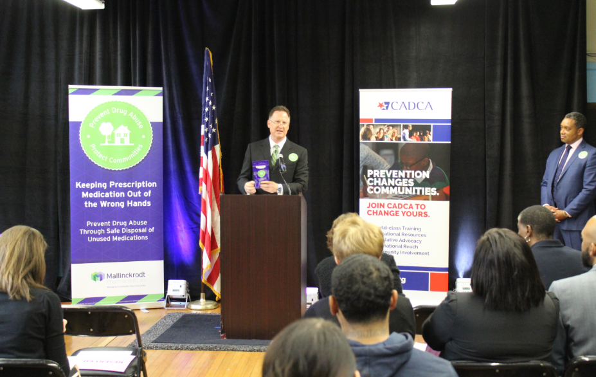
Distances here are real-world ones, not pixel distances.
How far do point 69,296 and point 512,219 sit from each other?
4.82 metres

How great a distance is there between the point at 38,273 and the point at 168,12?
157 inches

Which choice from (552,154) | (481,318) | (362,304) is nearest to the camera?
(362,304)

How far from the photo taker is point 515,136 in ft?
15.6

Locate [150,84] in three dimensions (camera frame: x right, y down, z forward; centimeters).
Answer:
(-163, -115, 502)

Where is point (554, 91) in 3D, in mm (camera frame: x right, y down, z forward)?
(2643, -1004, 4691)

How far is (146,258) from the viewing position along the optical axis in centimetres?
461

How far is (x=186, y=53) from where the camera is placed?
510 cm

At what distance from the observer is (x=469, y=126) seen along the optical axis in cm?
483

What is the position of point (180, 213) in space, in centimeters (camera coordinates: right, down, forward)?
(-131, 28, 508)

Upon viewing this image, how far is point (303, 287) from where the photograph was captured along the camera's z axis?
11.5 feet

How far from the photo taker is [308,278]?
5059 millimetres

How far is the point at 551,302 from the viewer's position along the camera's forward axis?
1.66 m

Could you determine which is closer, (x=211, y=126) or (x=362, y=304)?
(x=362, y=304)

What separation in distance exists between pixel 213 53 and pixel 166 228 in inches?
79.8

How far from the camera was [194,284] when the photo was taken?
5.07 meters

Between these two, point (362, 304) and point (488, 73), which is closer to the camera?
point (362, 304)

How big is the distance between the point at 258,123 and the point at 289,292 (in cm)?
218

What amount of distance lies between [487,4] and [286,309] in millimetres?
3737

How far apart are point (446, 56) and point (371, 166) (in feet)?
4.83

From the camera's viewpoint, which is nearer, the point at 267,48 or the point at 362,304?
the point at 362,304

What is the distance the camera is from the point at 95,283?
449 centimetres

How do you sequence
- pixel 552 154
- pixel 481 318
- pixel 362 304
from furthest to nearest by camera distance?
pixel 552 154 → pixel 481 318 → pixel 362 304
